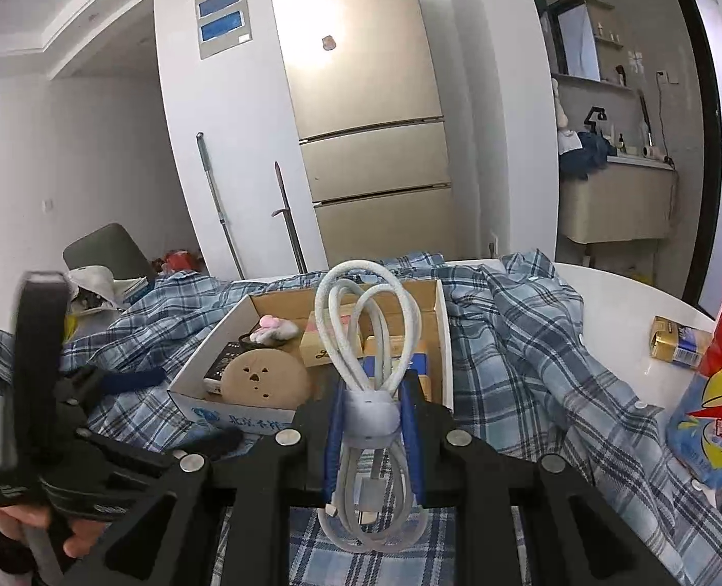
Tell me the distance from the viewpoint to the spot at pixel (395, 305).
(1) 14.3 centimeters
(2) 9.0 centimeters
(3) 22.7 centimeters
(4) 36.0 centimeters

4

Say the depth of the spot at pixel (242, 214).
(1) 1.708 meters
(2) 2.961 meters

1

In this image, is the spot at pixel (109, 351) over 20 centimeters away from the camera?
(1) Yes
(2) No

1

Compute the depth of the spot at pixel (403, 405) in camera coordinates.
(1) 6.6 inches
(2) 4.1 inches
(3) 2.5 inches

2

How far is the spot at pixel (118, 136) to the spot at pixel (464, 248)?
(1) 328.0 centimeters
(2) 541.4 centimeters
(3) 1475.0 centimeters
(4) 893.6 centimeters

1

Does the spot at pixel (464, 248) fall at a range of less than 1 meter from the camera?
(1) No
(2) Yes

1

